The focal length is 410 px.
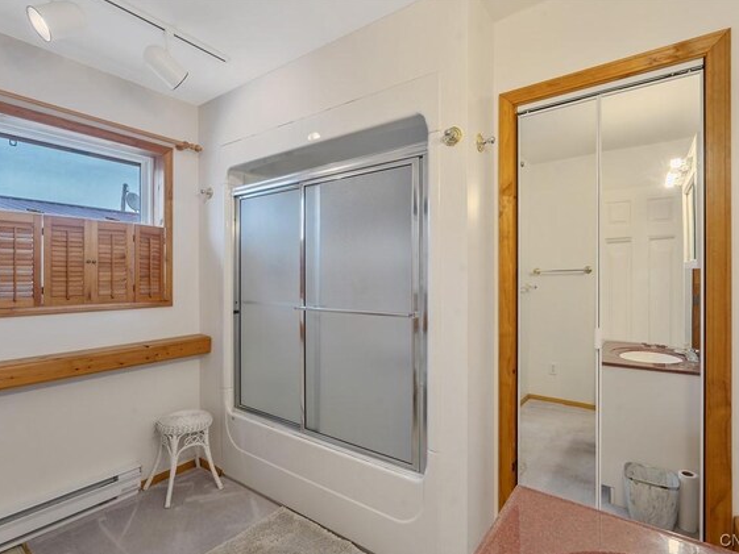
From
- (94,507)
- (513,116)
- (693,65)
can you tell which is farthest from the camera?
(94,507)

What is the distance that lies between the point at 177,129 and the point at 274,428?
2085mm

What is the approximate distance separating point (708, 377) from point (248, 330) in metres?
2.30

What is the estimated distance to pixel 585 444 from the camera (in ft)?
5.80

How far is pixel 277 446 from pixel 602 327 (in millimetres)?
1816

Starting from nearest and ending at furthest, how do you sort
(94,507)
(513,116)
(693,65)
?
1. (693,65)
2. (513,116)
3. (94,507)

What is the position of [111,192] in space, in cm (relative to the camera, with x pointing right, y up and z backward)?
(-166, 54, -253)

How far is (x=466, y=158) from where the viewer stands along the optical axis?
170cm

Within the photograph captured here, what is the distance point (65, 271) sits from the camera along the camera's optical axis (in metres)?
2.20

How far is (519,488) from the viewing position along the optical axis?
1139mm

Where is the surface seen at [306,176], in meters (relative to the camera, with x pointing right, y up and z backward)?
(-0.36, 0.57, -2.28)

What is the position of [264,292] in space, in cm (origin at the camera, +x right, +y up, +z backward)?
(-67, -10, -254)

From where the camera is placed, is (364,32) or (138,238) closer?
(364,32)

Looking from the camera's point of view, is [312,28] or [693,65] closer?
[693,65]

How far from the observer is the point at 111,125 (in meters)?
2.38

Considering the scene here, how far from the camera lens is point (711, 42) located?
147cm

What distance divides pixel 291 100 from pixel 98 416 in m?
2.15

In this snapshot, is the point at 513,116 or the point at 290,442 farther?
the point at 290,442

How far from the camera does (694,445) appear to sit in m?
1.54

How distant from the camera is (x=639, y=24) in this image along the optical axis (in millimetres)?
1595

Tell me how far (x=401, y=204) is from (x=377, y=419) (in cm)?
107

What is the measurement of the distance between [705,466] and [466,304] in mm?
984

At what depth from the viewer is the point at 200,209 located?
9.35 feet
